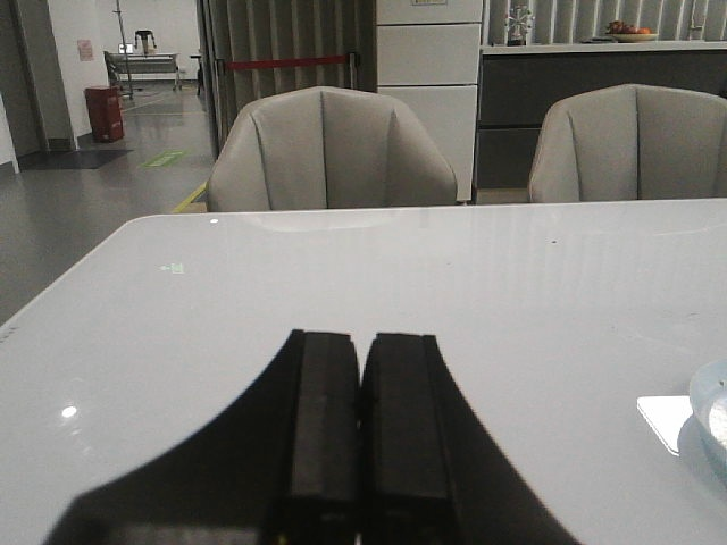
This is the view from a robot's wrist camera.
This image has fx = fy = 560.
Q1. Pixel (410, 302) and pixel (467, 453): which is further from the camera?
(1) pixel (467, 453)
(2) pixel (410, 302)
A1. 2

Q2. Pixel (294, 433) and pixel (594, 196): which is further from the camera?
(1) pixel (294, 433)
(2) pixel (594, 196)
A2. 2

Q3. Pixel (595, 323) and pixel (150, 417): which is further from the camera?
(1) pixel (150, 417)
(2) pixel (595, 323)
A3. 2

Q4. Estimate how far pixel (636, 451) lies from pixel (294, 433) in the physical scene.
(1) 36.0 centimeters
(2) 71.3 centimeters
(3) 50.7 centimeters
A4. 1

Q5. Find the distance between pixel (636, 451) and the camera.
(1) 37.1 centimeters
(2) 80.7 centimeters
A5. 1

